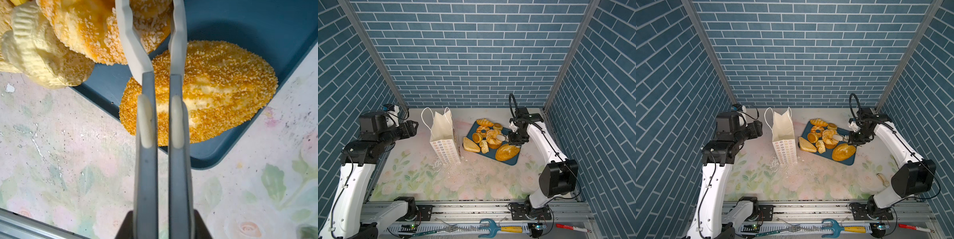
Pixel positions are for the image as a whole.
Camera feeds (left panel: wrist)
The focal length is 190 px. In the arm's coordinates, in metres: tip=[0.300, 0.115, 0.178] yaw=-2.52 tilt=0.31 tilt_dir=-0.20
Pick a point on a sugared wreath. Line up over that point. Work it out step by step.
Sugared wreath: pixel (85, 2)
Where the gripper would land: (185, 118)
Offset right in the image ≈ -0.065 m
Offset up in the image ≈ 0.107 m
Image right, in the arm's axes = (cos(yaw), sin(yaw)) = (cos(-2.52), sin(-2.52)) = (-0.813, -0.582)
Image up, in the arm's axes = (-sin(yaw), cos(yaw)) = (0.582, -0.813)
Move = offset right × image right + offset up × image up = -0.065 × (-0.813, -0.582) + 0.107 × (0.582, -0.813) = (0.115, -0.049) m
New position = tip + move = (0.300, 0.115) + (0.115, -0.049) = (0.415, 0.066) m
Distance to move = √(0.115² + (-0.049)²) = 0.125 m
Lined up to begin with (within 0.02 m)? 0.125 ≥ 0.02, so no
